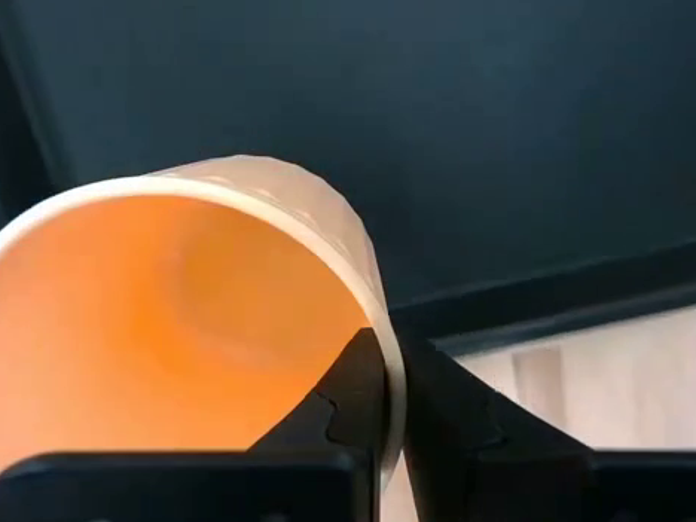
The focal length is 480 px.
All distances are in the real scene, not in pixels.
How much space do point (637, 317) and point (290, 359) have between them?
162 mm

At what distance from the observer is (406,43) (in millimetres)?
210

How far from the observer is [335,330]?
0.513 feet

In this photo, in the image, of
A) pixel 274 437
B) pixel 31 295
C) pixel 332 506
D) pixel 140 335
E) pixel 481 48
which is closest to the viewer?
pixel 332 506

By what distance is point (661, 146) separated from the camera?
217 mm

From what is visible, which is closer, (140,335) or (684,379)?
(140,335)

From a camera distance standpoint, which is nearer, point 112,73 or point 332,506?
point 332,506

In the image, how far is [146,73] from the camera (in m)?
0.218

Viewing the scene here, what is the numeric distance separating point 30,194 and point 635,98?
28.3cm

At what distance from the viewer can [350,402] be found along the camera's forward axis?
7.1 centimetres

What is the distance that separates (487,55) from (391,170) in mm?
63

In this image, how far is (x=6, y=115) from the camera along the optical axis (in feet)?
0.729

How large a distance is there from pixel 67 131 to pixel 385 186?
0.151 m

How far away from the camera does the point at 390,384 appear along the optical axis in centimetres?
9.0

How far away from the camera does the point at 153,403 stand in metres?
0.139

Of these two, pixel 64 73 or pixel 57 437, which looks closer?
pixel 57 437

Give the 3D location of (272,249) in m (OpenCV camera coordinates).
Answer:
(-0.024, -0.004, 0.156)

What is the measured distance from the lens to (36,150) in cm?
22.5

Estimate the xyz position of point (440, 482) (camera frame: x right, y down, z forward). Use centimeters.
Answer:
(1.4, 3.3, 7.0)

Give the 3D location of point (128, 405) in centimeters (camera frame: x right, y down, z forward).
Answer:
(-6.2, 4.1, 13.4)

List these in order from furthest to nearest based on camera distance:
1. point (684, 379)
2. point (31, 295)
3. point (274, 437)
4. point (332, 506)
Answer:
point (684, 379)
point (31, 295)
point (274, 437)
point (332, 506)

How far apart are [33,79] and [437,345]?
8.63 inches
